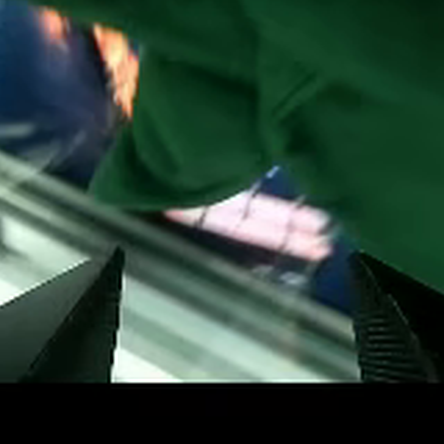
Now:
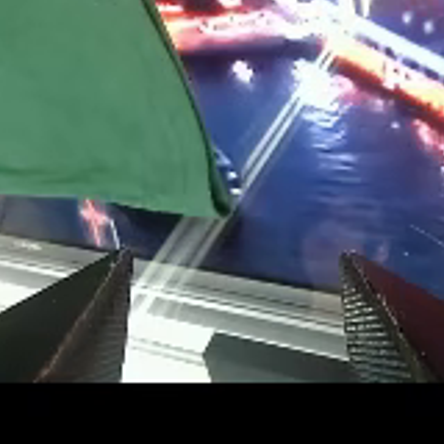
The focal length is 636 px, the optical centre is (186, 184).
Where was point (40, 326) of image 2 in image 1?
on the gripper
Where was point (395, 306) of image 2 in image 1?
on the gripper
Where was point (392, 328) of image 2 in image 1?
on the gripper
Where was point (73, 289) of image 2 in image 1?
on the gripper
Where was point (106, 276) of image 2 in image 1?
on the gripper
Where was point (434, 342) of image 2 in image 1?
on the gripper
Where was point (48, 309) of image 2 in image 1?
on the gripper
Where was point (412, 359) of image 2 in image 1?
on the gripper
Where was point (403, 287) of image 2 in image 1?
on the gripper
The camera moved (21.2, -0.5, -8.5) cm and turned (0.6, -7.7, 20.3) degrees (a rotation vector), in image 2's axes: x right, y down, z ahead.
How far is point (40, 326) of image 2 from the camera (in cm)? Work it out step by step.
Same point in image 1: it moves with the camera, so can't triangulate
Depth by eye ≈ 12.5 cm
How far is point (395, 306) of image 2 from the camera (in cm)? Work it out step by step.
Same point in image 1: it moves with the camera, so can't triangulate
Depth by eye ≈ 14.0 cm
